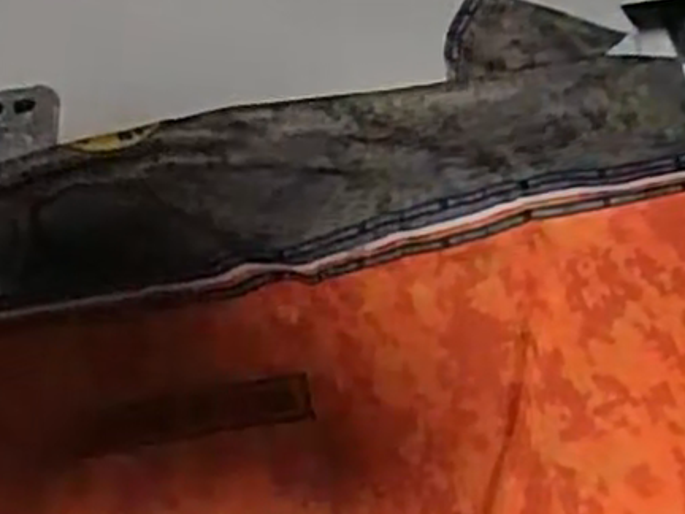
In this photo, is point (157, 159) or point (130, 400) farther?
point (157, 159)

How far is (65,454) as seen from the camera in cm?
60.8

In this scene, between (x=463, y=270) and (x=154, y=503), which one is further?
(x=463, y=270)

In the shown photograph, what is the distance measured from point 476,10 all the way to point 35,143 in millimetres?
320

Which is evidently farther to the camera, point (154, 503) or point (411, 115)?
point (411, 115)

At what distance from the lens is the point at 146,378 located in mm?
634

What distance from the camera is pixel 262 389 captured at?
61.9 cm

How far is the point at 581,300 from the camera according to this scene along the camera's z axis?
637mm

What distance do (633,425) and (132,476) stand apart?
10.72 inches

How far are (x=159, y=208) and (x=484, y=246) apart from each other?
0.205m

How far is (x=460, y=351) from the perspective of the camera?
622 mm

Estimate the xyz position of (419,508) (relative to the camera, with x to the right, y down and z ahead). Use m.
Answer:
(0.040, 0.131, 0.567)

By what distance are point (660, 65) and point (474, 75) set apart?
0.124 meters

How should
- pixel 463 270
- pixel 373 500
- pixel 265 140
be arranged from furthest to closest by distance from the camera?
1. pixel 265 140
2. pixel 463 270
3. pixel 373 500

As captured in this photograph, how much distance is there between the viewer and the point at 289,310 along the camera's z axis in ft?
2.128

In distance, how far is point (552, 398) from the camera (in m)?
0.594

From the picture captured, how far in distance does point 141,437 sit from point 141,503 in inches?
1.59

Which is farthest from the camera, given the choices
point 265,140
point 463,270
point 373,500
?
point 265,140

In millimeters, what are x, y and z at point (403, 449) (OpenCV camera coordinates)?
(33, 104, 587)

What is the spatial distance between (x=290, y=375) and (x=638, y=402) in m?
0.195

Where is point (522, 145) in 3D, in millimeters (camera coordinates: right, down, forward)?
(115, -72, 695)

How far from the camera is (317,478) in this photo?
1.913 feet

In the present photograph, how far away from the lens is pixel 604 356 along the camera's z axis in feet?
2.005
